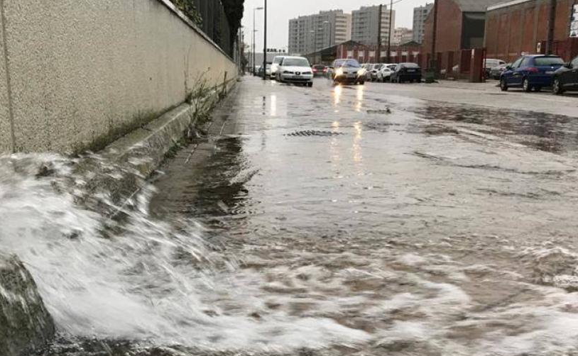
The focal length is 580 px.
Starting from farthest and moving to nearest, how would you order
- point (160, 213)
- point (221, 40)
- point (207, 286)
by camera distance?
1. point (221, 40)
2. point (160, 213)
3. point (207, 286)

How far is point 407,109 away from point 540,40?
137 feet

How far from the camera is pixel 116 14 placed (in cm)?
461

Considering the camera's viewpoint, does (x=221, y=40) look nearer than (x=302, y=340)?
No

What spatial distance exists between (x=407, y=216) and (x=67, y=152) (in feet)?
7.00

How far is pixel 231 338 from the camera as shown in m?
2.05

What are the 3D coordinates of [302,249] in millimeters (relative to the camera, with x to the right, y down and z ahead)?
(69, 366, 3021)

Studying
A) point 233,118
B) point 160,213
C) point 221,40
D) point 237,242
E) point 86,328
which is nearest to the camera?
point 86,328

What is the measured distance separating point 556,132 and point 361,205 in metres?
5.86

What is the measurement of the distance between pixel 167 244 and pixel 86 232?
0.45 metres

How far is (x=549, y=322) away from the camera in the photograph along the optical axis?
2.25 metres

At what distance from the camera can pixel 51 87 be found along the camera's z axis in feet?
10.5

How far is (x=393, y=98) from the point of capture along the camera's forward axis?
18.0m

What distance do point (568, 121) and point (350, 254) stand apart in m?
9.02

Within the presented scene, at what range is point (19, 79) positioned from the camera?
274 centimetres

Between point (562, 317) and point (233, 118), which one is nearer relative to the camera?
point (562, 317)

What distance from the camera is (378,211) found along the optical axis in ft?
12.5

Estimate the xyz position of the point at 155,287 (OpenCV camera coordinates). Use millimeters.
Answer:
(-564, 463, 2452)

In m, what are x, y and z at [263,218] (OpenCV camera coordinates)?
(-0.16, 0.25, 3.64)

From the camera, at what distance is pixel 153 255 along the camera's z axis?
286 centimetres

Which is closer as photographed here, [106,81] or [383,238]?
[383,238]

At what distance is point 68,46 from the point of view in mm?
3455

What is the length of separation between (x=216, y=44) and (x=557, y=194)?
16.2 m
